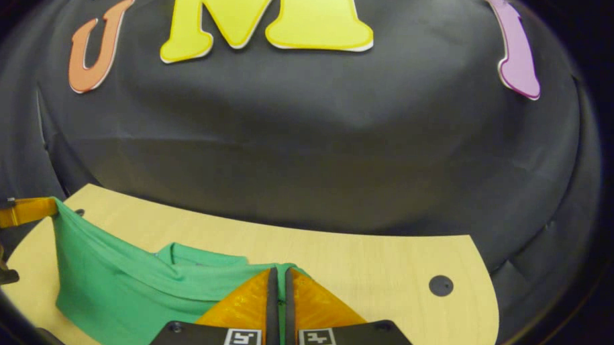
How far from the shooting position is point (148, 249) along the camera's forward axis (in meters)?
0.304

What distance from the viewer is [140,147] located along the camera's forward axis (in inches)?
14.03

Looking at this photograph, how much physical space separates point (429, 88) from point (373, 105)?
0.314ft

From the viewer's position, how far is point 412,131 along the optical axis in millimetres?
295

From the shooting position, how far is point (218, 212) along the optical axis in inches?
16.93

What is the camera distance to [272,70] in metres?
0.277

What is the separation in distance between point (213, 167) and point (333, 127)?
227mm

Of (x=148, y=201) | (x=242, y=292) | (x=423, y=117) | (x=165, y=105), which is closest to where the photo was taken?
(x=242, y=292)

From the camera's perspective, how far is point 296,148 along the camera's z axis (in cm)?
33.2

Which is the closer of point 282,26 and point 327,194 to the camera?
point 282,26

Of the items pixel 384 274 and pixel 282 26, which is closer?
pixel 282 26

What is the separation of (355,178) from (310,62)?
0.215 m

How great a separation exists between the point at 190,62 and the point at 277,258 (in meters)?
0.409

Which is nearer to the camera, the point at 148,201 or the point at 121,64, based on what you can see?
the point at 121,64

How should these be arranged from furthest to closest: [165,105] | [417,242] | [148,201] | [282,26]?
[148,201]
[417,242]
[165,105]
[282,26]

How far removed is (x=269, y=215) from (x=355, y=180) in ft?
0.616

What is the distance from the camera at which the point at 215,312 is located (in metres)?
0.074

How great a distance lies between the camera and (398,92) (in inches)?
10.61

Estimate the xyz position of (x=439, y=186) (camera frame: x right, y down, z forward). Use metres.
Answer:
(0.247, 0.028, 0.342)

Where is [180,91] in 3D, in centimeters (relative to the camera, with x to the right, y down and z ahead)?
(-21.2, -16.1, 29.8)

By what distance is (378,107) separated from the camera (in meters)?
0.285

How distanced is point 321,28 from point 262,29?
0.086 meters

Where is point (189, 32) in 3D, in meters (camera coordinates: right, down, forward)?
(-0.183, -0.269, 0.244)
